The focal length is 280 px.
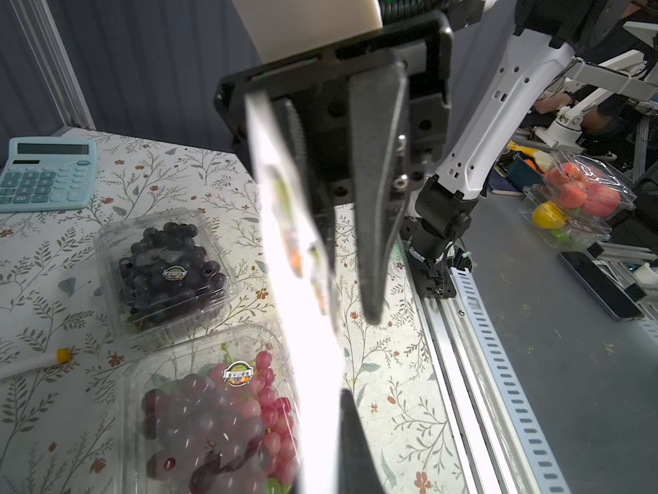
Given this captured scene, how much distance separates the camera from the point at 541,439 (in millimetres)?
350

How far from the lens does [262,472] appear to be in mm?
235

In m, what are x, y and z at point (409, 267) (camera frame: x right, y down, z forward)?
(0.151, 0.037, 0.513)

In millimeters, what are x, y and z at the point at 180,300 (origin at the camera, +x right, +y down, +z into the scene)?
(-170, 58, 321)

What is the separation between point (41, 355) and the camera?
11.90 inches

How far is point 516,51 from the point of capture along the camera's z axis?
33.1 cm

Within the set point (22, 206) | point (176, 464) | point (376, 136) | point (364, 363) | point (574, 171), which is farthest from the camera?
point (574, 171)

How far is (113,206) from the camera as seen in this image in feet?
1.581

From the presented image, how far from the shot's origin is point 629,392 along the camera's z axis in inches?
16.54

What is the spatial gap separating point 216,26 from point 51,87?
0.379 meters

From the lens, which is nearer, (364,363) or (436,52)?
(436,52)

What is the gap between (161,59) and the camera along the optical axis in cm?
59.2

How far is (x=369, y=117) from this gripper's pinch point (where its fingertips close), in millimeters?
93

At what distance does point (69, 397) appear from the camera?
0.957 ft

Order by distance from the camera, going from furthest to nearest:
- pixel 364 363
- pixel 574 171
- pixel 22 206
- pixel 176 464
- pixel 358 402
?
1. pixel 574 171
2. pixel 22 206
3. pixel 364 363
4. pixel 358 402
5. pixel 176 464

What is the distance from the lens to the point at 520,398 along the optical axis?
381mm

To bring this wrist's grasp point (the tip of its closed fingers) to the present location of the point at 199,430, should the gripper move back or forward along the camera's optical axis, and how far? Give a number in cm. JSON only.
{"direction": "forward", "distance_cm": 14.5}

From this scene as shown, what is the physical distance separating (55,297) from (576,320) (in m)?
0.819

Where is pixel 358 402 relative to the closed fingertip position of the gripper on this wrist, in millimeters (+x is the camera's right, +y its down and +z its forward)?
(35, 129, 245)

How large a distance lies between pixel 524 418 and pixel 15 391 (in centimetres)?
58.9

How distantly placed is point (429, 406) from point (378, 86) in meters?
0.370

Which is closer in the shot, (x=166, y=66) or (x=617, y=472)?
(x=617, y=472)

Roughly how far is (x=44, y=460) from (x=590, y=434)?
0.624 metres

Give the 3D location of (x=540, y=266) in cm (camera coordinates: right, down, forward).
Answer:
(45.9, 4.1, 58.9)

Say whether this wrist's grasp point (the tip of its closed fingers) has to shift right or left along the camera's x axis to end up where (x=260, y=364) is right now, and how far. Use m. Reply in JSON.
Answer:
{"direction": "left", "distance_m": 0.078}

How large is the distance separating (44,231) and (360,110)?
21.45 inches

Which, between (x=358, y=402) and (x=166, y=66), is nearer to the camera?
(x=358, y=402)
